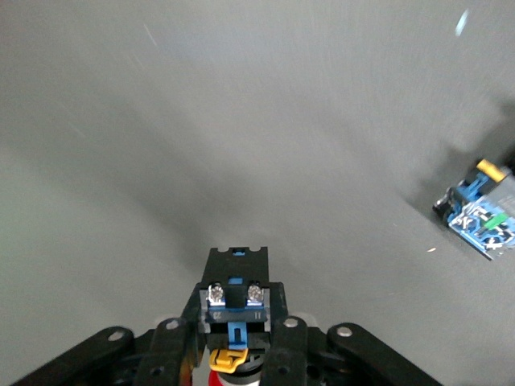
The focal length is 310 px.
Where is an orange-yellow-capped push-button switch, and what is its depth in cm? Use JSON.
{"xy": [224, 361], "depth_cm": 13.4}
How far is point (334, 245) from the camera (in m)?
0.22
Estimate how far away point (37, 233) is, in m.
0.26
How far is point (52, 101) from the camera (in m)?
0.22
